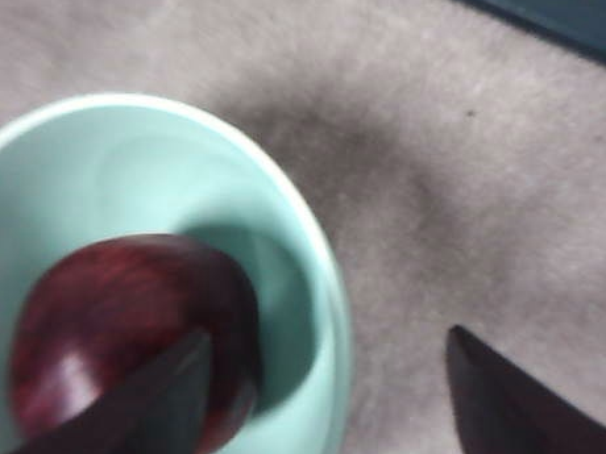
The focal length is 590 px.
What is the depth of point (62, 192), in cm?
16.6
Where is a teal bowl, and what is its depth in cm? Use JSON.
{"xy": [84, 170], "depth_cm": 16.4}
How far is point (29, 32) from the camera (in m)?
0.221
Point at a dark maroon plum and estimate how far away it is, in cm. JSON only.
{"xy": [117, 302], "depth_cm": 13.4}
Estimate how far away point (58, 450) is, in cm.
7.8
